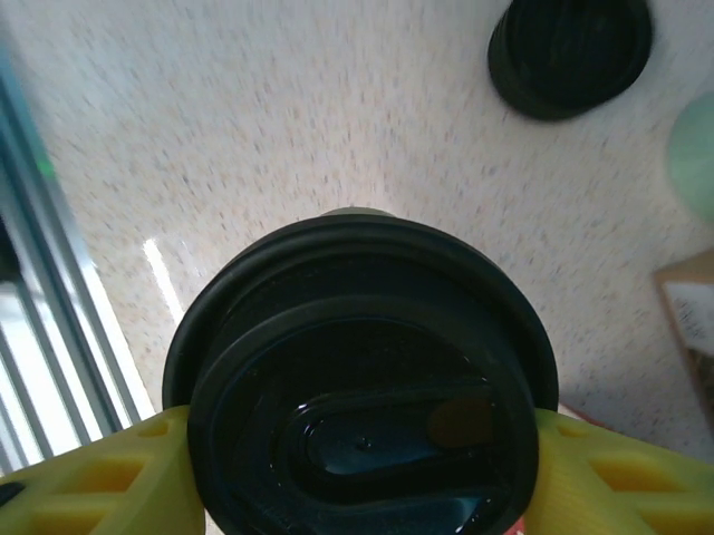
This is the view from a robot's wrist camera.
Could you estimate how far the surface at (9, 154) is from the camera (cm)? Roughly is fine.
About 32 cm.

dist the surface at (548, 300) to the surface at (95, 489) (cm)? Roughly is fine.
I get 31 cm.

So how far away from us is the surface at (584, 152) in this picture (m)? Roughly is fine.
About 0.32 m from the camera.

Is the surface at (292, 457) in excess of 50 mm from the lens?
yes

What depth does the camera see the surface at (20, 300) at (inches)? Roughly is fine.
Roughly 13 in.

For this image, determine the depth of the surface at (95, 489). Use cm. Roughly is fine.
Roughly 7 cm.

